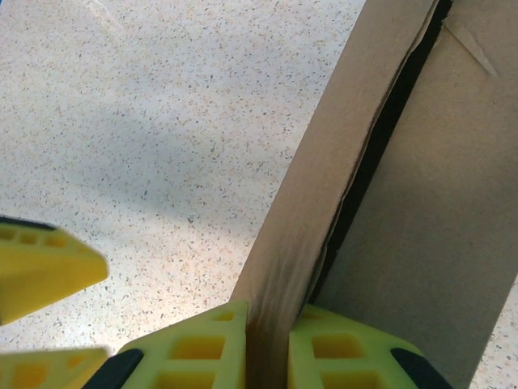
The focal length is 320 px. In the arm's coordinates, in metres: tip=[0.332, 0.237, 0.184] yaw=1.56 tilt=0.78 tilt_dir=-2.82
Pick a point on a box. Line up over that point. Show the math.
Box: at (389, 230)
Spot straight below the gripper: (330, 295)
Gap right in the picture ≈ 0.040 m
Gap up in the picture ≈ 0.029 m
Picture right, in the arm's axes = (cos(yaw), sin(yaw)) = (cos(1.56), sin(1.56)) = (0.011, 1.000)
Picture up, in the arm's axes = (-sin(yaw), cos(yaw)) = (-1.000, 0.011)
Move = gap right * picture right + gap up * picture up = 0.040 * (0.011, 1.000) + 0.029 * (-1.000, 0.011) = (-0.029, 0.040) m
New position = tip + move = (0.332, 0.237) + (-0.029, 0.040) = (0.303, 0.277) m
Length of the move = sqrt((-0.029)^2 + 0.040^2) = 0.049 m
Lined up before the move (within 0.02 m)? 0.049 >= 0.02, so no
